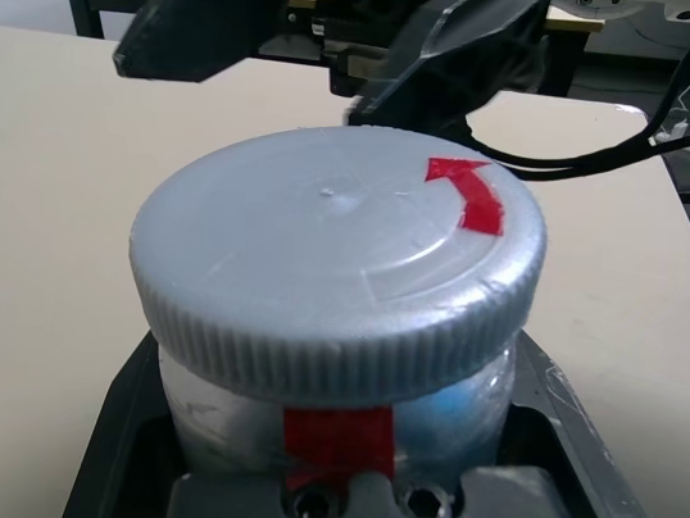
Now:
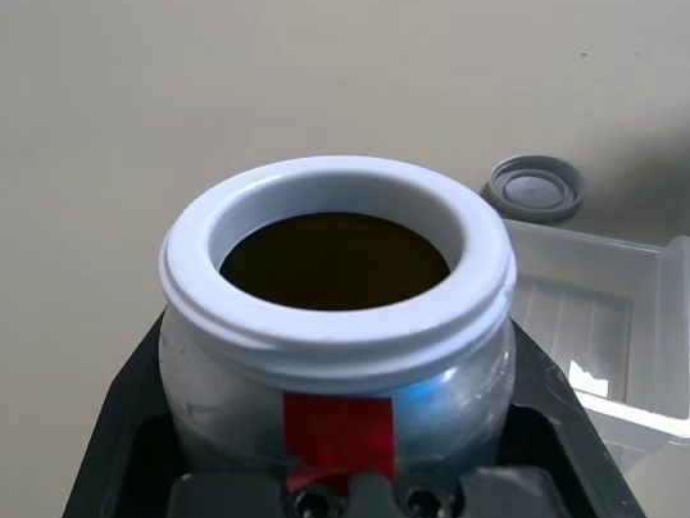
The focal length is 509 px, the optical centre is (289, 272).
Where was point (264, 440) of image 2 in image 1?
on the gripper
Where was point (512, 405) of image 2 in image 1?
on the gripper
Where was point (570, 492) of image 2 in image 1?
on the gripper
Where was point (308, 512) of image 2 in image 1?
on the gripper
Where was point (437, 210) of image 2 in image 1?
moved
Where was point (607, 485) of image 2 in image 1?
on the gripper
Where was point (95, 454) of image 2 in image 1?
on the gripper
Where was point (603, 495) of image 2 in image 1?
on the gripper
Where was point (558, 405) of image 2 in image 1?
on the gripper
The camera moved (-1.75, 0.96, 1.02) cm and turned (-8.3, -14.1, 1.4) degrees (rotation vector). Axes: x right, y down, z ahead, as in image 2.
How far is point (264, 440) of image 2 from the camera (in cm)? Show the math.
Same point in image 1: it moves with the camera, so can't triangulate
Estimated depth ≈ 7.0 cm
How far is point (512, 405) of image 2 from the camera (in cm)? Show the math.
Same point in image 1: it moves with the camera, so can't triangulate
Estimated depth ≈ 7.8 cm
